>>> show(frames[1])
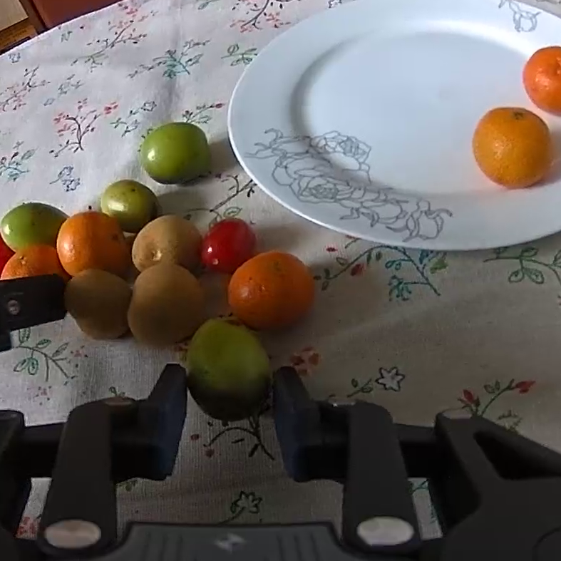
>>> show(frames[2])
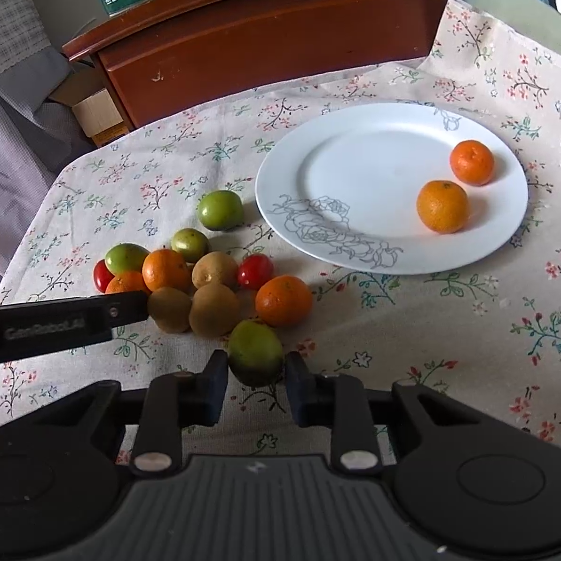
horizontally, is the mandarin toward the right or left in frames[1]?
Left.

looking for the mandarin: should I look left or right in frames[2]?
Left.

